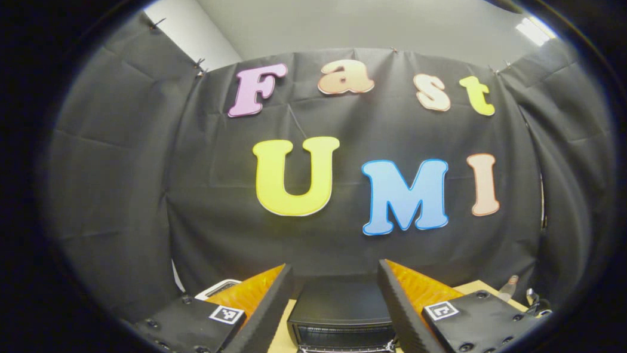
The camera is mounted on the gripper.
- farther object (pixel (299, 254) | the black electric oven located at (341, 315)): Pixel (299, 254)
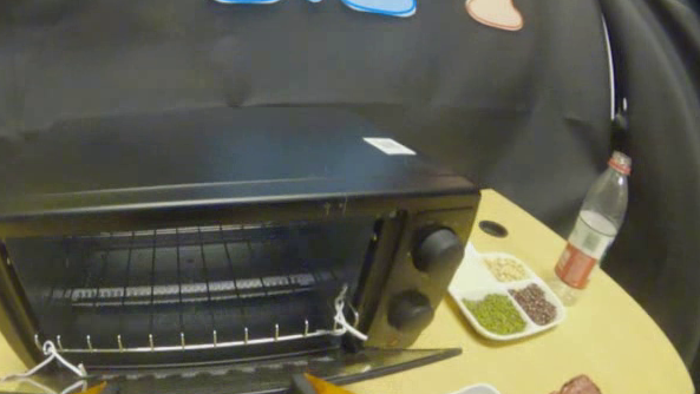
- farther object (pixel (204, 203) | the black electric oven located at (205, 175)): The black electric oven located at (205, 175)
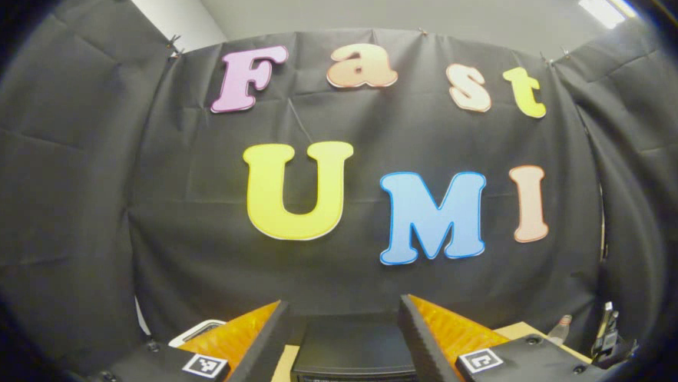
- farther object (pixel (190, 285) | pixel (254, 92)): Pixel (254, 92)
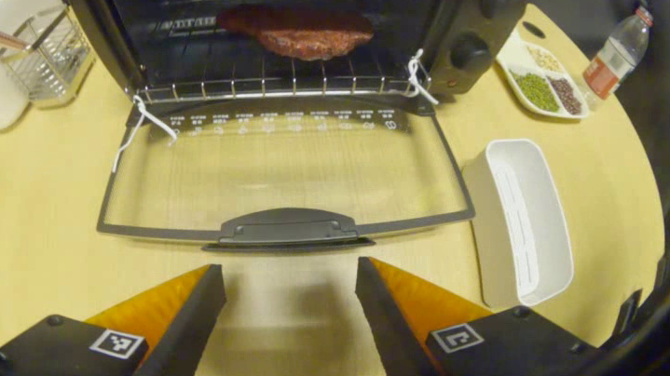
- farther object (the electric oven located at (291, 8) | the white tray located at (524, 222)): The white tray
